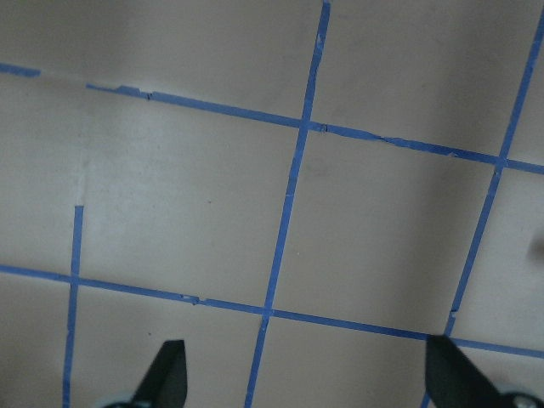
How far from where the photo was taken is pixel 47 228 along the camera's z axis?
473 mm

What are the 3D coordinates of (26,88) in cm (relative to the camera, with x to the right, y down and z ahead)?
(-27.4, -13.0, 43.7)

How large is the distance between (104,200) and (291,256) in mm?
233

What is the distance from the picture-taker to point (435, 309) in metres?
0.51

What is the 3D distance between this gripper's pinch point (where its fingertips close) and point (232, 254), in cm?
33.1

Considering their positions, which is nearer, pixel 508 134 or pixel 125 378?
pixel 508 134

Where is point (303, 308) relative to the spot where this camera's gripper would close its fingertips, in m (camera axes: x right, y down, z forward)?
(0.027, 0.074, 0.344)

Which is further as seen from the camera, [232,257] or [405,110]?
[232,257]

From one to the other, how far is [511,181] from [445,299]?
6.54 inches

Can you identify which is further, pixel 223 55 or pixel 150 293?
pixel 150 293

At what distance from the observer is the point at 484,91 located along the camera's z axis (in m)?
0.44

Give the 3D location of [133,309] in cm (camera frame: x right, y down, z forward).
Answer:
(-17.7, 13.2, 49.8)

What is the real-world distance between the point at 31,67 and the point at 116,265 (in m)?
0.24

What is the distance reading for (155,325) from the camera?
50.5 cm

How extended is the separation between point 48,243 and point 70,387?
0.20 m

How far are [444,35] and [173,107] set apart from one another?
308mm

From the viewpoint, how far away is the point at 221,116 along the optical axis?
0.45 metres

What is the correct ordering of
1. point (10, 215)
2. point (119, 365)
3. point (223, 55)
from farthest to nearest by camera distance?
point (119, 365) > point (10, 215) > point (223, 55)

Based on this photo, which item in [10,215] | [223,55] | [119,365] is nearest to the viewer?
[223,55]

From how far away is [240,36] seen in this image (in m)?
0.43

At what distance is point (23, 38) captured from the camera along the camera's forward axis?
0.42 meters

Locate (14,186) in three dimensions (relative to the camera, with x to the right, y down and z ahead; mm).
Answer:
(-302, -22, 461)

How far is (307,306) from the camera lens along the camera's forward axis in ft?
1.66

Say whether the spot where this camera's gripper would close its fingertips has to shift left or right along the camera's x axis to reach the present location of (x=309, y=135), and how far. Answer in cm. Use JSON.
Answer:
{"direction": "right", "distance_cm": 3.0}

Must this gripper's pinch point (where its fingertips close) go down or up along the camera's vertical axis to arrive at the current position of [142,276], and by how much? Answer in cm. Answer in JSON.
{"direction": "down", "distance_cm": 3.1}

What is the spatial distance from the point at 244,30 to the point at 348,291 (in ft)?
1.09

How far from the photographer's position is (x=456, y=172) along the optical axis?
466 mm
